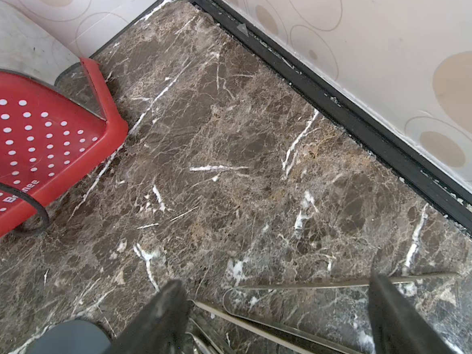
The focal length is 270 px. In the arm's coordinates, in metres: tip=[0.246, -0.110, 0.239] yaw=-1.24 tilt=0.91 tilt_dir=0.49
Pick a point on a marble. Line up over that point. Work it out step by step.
Marble: pixel (239, 194)
Spot straight below the gripper: (318, 279)
Error right in the image ~ -0.097 m
Error up in the image ~ 0.091 m
Image right, in the arm's axes = (cos(yaw), sin(yaw)) = (cos(-1.24), sin(-1.24)) = (0.325, -0.946)
Image up, in the arm's axes = (-sin(yaw), cos(yaw)) = (0.946, 0.325)
Move = error right * image right + error up * image up = -0.097 * (0.325, -0.946) + 0.091 * (0.946, 0.325) = (0.055, 0.121) m
Goal = tip + move = (0.246, -0.110) + (0.055, 0.121) = (0.301, 0.011) m
Length of the move = sqrt(0.055**2 + 0.121**2) = 0.133 m
Lined up before moving (within 0.02 m)? 0.133 >= 0.02, so no
